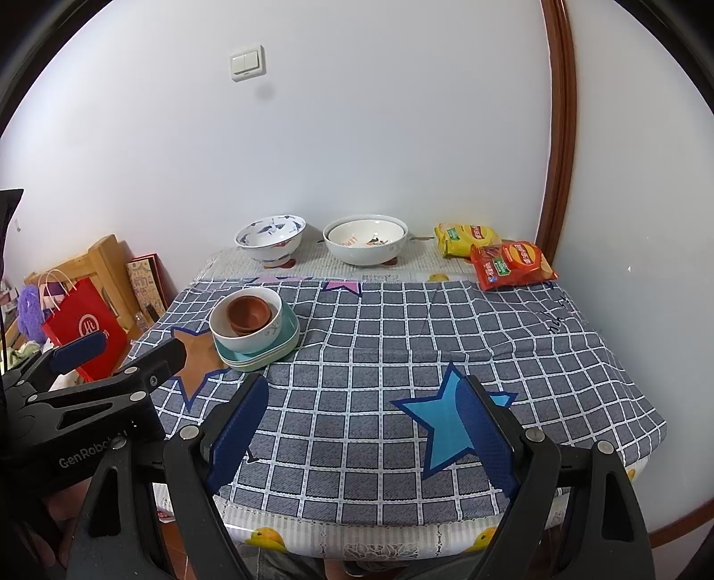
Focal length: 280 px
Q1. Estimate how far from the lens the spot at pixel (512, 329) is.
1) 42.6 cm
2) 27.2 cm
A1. 1

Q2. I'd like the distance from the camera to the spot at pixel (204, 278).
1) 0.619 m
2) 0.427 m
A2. 1

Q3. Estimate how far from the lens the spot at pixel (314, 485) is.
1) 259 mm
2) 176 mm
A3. 1

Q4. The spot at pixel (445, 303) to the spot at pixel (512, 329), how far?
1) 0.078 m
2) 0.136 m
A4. 2

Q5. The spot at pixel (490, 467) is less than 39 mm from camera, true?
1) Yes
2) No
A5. 2

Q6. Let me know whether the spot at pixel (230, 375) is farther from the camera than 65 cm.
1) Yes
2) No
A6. 2

